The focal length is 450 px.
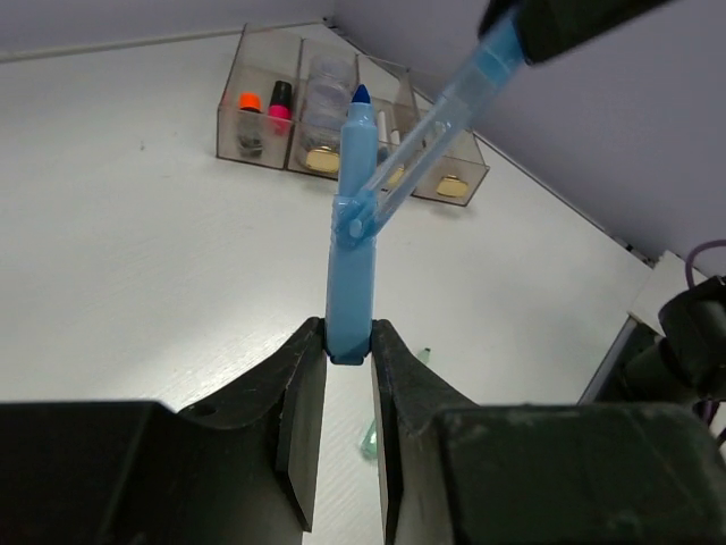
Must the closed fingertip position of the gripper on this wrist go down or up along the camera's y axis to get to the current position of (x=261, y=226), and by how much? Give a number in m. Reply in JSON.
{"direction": "up", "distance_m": 0.070}

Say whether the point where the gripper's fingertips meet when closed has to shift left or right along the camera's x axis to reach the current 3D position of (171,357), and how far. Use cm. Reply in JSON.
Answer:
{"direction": "left", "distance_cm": 14.7}

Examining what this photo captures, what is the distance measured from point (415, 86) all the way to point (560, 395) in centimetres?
51.3

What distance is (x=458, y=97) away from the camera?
127mm

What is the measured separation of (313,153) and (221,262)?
0.166m

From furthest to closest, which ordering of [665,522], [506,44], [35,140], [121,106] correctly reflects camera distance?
[121,106], [35,140], [506,44], [665,522]

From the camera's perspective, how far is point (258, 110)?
0.557 metres

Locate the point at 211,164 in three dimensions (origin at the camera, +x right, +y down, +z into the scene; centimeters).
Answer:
(-17.3, -12.9, 49.5)

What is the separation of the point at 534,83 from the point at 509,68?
637 mm

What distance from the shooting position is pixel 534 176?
69.8 centimetres

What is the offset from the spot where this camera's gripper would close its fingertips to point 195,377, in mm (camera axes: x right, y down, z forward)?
(-126, 60, 193)

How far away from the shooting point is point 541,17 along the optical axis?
0.108m

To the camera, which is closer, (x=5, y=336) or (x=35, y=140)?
(x=5, y=336)

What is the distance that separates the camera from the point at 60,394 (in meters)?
0.307

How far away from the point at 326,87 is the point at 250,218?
0.219m

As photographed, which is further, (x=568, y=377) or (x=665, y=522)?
(x=568, y=377)

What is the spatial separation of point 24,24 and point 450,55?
59.4 cm

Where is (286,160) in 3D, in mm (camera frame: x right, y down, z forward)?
(-92, -136, 512)

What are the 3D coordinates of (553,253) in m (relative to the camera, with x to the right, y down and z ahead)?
(0.245, -0.033, 0.579)

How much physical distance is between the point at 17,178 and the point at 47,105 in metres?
0.122

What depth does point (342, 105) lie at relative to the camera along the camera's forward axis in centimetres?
55.4

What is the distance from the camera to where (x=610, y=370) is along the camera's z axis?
471 mm

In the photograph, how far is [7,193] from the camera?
15.52 inches

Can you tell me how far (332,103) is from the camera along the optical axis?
54.8 cm

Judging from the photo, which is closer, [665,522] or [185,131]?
[665,522]

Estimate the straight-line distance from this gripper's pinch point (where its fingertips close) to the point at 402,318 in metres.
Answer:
0.293

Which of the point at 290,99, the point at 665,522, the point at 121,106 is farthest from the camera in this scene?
the point at 290,99
